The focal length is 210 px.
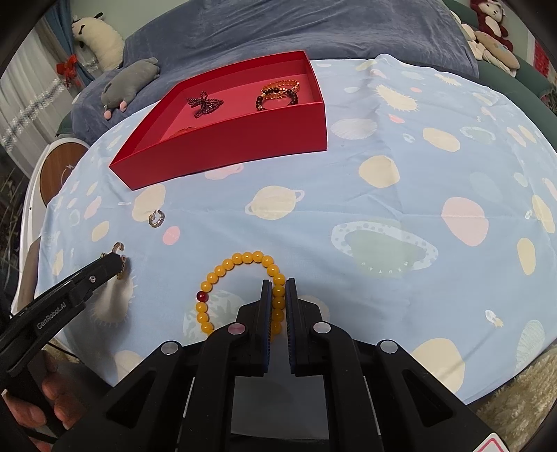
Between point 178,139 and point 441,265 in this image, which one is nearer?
point 441,265

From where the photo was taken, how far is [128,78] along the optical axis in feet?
2.345

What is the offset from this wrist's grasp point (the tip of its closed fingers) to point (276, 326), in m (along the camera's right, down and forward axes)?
(-0.003, 0.016, -0.014)

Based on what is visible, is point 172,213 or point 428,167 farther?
point 172,213

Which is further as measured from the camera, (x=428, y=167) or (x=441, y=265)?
(x=428, y=167)

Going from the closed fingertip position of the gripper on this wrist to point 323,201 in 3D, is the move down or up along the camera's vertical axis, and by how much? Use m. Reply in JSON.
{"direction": "up", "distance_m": 0.060}

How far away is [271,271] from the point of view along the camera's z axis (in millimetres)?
132

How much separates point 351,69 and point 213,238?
37.8 cm

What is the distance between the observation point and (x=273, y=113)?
0.484 feet

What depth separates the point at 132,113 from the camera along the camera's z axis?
764 mm

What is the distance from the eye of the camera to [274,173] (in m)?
0.177

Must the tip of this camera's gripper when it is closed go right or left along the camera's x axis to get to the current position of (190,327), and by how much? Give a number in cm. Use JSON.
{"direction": "left", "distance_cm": 6.0}

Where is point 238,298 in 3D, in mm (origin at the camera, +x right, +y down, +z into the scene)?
(-26, 40, 129)

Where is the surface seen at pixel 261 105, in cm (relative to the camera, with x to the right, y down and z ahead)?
(-2.3, -16.7, 24.3)

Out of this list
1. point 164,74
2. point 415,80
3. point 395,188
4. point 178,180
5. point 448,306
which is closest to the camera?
point 448,306

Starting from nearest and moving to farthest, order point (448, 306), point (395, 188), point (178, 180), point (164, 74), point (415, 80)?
point (448, 306)
point (395, 188)
point (178, 180)
point (415, 80)
point (164, 74)

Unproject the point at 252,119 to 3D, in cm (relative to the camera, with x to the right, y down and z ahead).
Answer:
(-2.1, -9.0, 15.2)

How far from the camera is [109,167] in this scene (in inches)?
7.18

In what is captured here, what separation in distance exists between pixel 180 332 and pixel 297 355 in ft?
0.314

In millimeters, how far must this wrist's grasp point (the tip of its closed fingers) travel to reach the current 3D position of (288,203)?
65

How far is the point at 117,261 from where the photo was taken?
0.467ft

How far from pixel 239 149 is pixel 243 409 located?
0.197m

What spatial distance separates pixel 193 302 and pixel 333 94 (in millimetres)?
289

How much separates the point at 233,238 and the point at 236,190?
0.047 m

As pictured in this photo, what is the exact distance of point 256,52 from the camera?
65.3cm

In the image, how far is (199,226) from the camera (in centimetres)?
16.6

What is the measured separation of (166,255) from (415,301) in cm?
18.2
